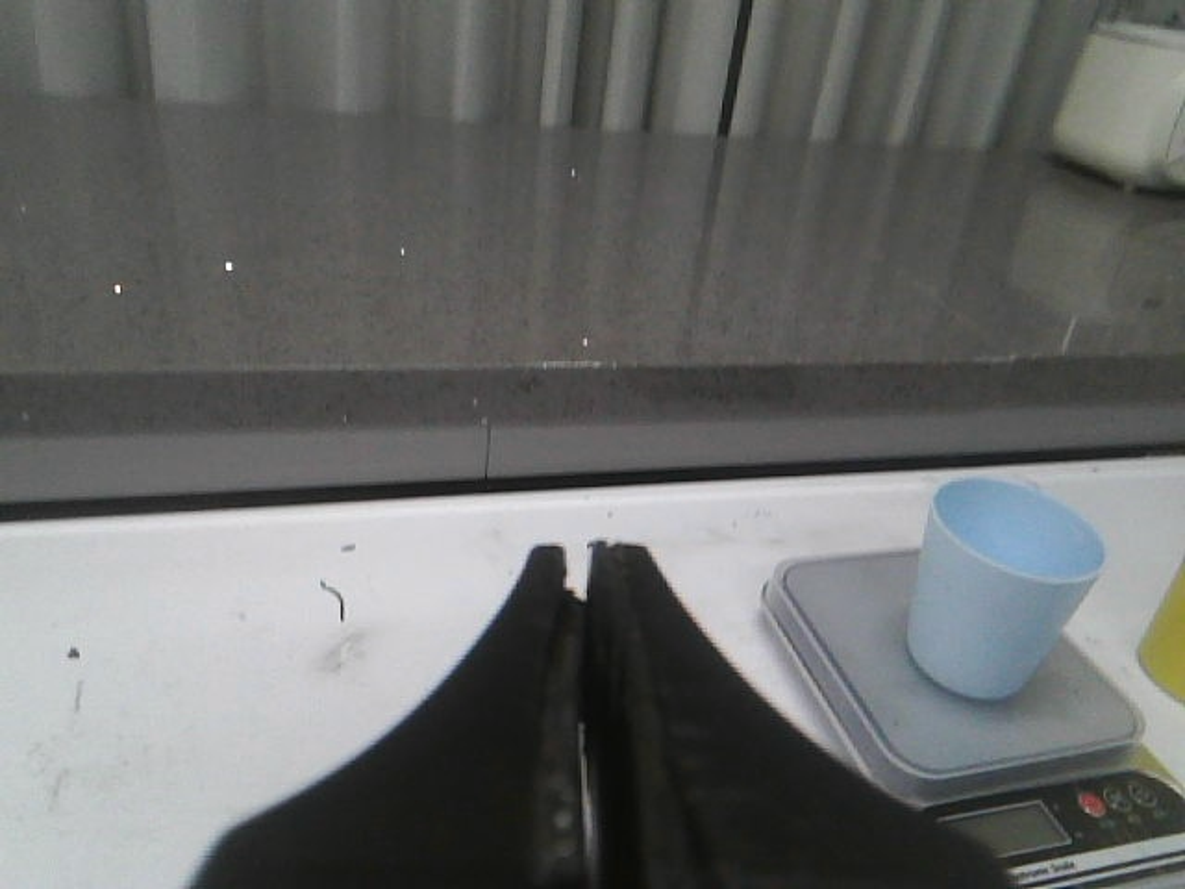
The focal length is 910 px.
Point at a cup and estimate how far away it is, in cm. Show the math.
Location: (1047, 550)
Edges: (929, 675), (1042, 493)
Apparent span = √((1042 - 929)² + (675 - 493)²) = 214 px
True span ≈ 10.3 cm
Distance from the camera = focal length · true span / apparent span = 910 · 10.3 / 214 = 43.8 cm
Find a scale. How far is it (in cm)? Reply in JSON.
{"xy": [1043, 773], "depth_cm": 41.2}
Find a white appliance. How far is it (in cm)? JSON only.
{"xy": [1121, 119], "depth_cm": 112.5}
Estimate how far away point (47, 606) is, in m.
0.474
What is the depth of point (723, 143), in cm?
118.0
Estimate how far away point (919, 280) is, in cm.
78.1
